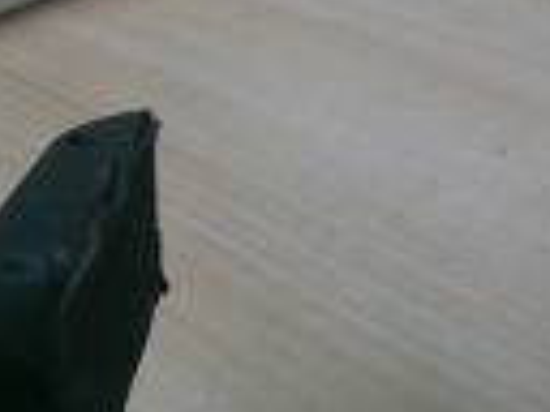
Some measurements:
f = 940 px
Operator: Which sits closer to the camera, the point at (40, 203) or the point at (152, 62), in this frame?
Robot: the point at (40, 203)
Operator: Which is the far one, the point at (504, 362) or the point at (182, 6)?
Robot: the point at (182, 6)
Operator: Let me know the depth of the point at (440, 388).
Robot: 13.8 cm
